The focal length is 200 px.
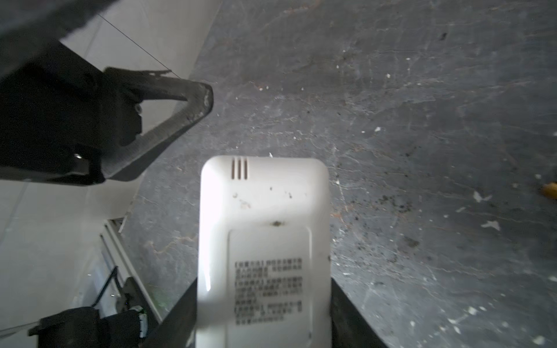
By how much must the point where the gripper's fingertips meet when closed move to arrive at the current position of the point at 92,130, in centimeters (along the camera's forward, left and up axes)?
(2.4, 10.5, 7.6)

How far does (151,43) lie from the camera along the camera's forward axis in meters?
0.50

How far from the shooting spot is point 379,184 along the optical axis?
0.23 m

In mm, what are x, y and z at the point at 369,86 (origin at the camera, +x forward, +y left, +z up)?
(261, -138, 111)

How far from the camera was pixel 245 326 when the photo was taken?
0.07 meters

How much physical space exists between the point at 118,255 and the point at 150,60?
1.555 ft

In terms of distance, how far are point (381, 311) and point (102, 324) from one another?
0.43 meters

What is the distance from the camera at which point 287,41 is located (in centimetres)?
35.8

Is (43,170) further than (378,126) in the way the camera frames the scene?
No

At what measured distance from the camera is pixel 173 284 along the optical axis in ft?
1.19

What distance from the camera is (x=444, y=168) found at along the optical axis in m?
0.20

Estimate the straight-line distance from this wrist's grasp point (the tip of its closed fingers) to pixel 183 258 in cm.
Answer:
32.7

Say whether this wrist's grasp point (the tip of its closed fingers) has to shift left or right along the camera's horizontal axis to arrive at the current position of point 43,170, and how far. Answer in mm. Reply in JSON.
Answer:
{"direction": "left", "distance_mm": 102}

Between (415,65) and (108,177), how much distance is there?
0.33 metres

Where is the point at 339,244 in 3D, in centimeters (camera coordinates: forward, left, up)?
(23.5, -8.8, -7.9)

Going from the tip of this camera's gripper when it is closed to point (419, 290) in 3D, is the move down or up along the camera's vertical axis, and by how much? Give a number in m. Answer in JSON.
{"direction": "down", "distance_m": 0.055}

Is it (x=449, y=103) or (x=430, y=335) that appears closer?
(x=430, y=335)

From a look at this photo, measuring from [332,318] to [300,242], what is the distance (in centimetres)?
3.2

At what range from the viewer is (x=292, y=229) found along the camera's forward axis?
7.3 centimetres

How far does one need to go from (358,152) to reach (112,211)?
65.7cm

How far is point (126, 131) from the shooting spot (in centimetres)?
12.4

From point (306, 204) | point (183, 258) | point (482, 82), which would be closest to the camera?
point (306, 204)

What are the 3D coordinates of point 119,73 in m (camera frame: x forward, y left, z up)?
(0.120, 0.090, 0.059)

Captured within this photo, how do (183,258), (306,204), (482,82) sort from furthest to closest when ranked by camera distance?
(183,258), (482,82), (306,204)

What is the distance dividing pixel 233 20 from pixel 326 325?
57.3 centimetres

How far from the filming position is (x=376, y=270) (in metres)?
0.21

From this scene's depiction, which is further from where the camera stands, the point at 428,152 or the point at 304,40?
the point at 304,40
